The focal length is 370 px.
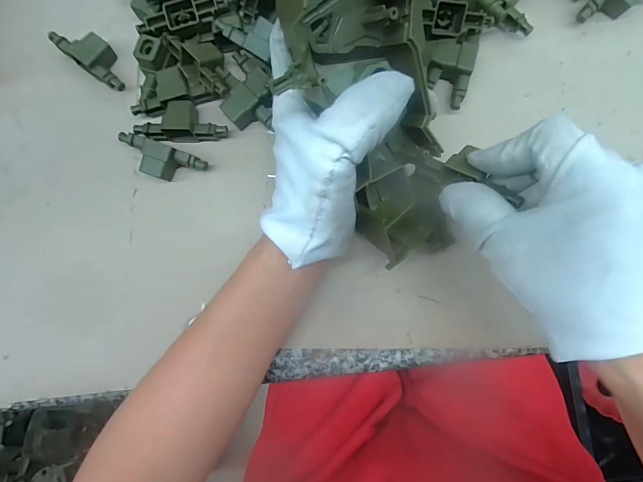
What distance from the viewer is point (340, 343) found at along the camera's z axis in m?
0.26

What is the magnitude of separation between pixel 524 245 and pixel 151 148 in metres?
0.25

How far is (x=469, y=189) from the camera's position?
0.665ft

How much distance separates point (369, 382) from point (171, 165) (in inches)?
10.72

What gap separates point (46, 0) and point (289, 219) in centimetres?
29.2

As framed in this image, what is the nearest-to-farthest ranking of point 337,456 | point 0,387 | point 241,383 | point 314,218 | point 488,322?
point 314,218 < point 241,383 < point 488,322 < point 337,456 < point 0,387

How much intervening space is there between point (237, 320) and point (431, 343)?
0.14 meters

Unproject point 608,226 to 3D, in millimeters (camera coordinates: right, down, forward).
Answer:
(115, -6, 147)

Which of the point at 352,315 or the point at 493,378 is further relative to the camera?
the point at 493,378

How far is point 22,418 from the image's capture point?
69.8cm

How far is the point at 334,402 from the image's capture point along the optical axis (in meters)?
0.37

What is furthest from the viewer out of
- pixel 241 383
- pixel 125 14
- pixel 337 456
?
pixel 337 456

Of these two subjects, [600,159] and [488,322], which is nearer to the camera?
[600,159]

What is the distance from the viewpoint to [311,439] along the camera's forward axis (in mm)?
363

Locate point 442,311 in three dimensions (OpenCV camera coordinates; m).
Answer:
(0.086, 0.051, 0.263)

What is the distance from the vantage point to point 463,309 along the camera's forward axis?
26.2cm

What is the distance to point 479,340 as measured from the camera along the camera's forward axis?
259mm

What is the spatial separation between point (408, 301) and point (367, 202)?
8.0cm

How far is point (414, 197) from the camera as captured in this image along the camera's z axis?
0.25 m

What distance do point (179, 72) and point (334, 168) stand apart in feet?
0.58

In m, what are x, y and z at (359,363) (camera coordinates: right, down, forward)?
(0.027, 0.088, 0.263)

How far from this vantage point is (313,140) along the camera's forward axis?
0.18m
